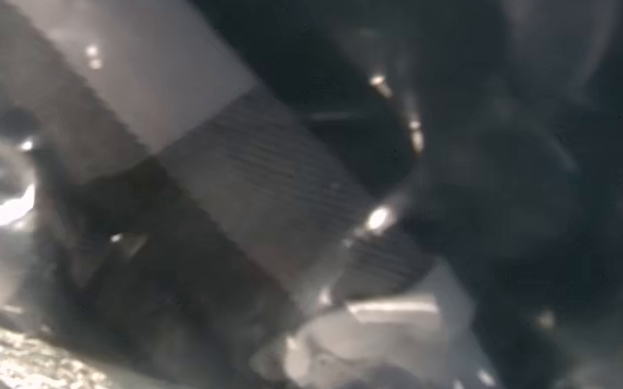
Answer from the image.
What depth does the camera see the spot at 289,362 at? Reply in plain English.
The spot at 289,362 lies at roughly 9.6 cm from the camera.
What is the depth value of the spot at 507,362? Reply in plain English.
The spot at 507,362 has a depth from the camera of 8.6 cm.
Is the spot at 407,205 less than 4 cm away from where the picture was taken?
No.
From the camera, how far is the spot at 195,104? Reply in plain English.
The camera is separated from the spot at 195,104 by 7.6 cm.
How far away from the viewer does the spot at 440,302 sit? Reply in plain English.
In this image, the depth of the spot at 440,302 is roughly 8.5 cm.
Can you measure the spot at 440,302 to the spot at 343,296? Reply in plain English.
The distance from the spot at 440,302 to the spot at 343,296 is 1.4 cm.
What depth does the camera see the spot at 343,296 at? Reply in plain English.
In this image, the depth of the spot at 343,296 is roughly 8.9 cm.
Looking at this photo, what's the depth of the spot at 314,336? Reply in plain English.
The estimated depth of the spot at 314,336 from the camera is 9.3 cm.
